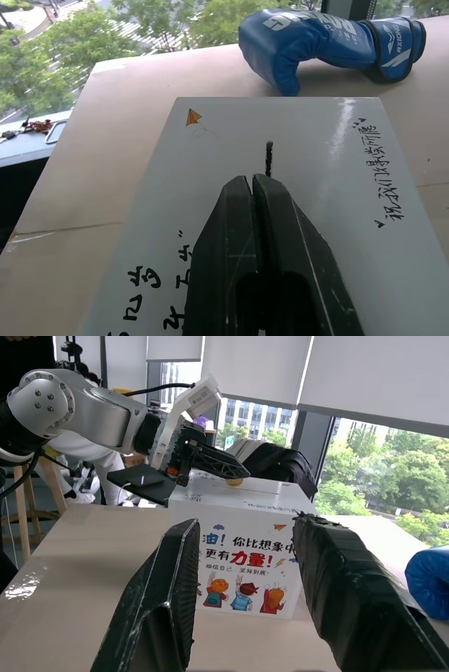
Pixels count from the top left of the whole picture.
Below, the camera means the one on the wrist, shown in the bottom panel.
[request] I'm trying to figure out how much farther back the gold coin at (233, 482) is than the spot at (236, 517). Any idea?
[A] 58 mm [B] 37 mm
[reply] A
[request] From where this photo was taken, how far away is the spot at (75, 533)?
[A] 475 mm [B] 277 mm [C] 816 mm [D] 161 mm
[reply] A
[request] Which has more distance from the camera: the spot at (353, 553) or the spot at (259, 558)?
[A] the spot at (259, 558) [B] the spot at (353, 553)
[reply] A
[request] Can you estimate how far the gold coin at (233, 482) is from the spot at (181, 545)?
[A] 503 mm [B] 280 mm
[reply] B
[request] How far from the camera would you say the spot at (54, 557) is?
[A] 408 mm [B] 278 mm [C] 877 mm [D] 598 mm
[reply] A
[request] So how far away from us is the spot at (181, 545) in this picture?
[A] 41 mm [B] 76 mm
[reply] B
